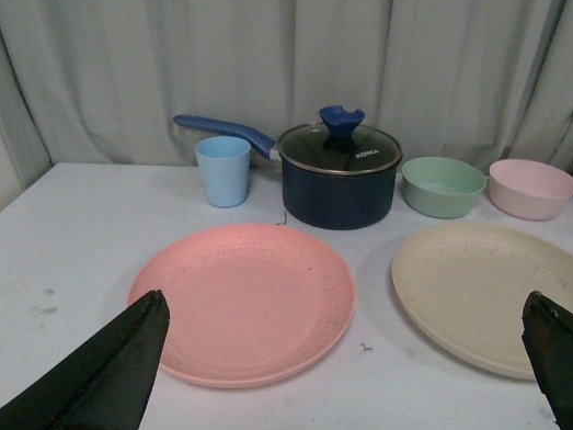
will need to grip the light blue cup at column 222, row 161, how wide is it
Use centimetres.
6.4 centimetres
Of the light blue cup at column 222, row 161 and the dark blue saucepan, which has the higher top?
the dark blue saucepan
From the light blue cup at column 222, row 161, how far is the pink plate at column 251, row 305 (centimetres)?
21.0 centimetres
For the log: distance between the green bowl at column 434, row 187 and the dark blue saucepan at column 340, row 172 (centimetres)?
22.0 centimetres
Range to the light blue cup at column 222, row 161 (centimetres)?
57.9 centimetres
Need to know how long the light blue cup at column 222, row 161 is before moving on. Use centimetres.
10.2 centimetres
